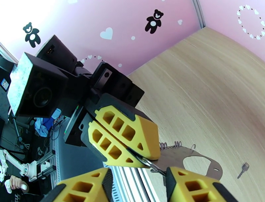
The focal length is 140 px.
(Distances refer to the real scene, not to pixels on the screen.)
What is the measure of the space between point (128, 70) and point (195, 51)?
40.8 cm

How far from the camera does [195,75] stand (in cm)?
55.1

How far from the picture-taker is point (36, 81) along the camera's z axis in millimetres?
75

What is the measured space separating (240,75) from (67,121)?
0.98 metres

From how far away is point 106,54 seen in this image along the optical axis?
28.10 inches

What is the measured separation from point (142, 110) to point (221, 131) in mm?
330

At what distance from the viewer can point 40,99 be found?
8.5 centimetres

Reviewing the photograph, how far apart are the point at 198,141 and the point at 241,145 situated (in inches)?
6.09

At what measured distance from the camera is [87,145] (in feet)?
0.40

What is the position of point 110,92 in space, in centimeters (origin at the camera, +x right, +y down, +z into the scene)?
(-3.0, -1.3, 15.3)

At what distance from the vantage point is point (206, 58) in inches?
22.42

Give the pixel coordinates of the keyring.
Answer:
(172, 158)

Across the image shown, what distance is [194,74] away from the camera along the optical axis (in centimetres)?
55.4

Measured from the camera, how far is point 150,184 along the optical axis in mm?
404

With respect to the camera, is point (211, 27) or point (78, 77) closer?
point (78, 77)

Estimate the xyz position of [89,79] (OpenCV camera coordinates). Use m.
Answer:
(-0.052, -0.028, 0.146)

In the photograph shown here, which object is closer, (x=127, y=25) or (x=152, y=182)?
(x=152, y=182)

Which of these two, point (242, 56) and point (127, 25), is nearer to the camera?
point (242, 56)
